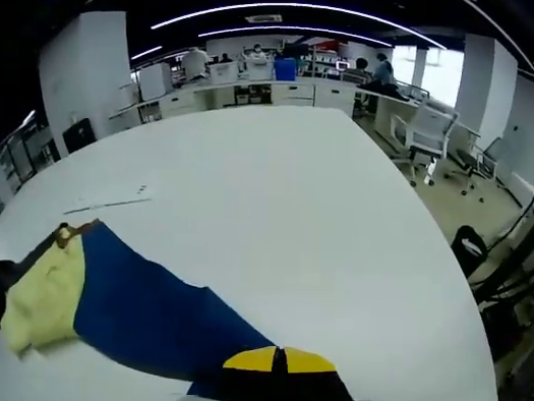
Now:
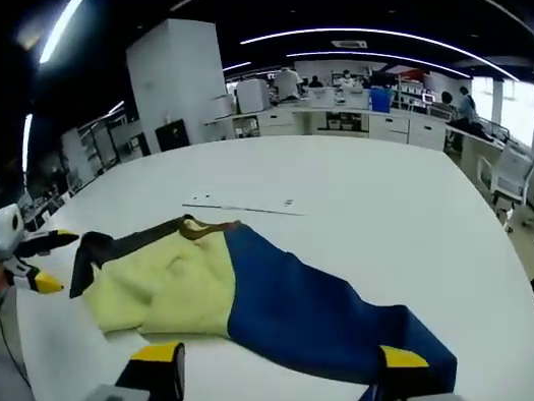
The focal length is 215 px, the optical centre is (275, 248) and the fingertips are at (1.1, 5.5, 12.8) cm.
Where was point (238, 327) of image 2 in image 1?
[83, 328]
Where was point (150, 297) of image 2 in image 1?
[29, 312]
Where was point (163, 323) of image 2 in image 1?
[39, 333]
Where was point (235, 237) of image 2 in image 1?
[90, 238]
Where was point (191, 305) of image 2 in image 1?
[53, 312]
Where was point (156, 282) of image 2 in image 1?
[34, 296]
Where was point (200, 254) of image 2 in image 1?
[67, 261]
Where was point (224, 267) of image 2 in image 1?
[79, 270]
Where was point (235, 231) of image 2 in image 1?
[91, 231]
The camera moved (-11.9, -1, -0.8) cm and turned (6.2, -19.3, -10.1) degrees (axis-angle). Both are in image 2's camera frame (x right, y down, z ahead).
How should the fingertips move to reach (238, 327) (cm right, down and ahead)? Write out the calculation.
Match in image 1: (83, 328)
Lens distortion: too large to triangulate
Estimated depth ~ 20.8 cm
Right of the camera ~ -3.8 cm
Down from the camera ~ 8.1 cm
Offset = (right, down, depth) - fingertips = (-3.8, 8.1, 20.8) - (1.1, 5.5, 12.8) = (-4.9, 2.6, 8.0) cm
Would the fingertips close on that exact spot? no
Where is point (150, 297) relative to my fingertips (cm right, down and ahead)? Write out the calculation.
Match in image 1: (29, 312)
Lens distortion: too large to triangulate
Estimated depth ~ 23.6 cm
Right of the camera ~ -16.0 cm
Down from the camera ~ 6.3 cm
Offset = (right, down, depth) - fingertips = (-16.0, 6.3, 23.6) - (1.1, 5.5, 12.8) = (-17.1, 0.8, 10.8) cm
Would the fingertips close on that exact spot? no
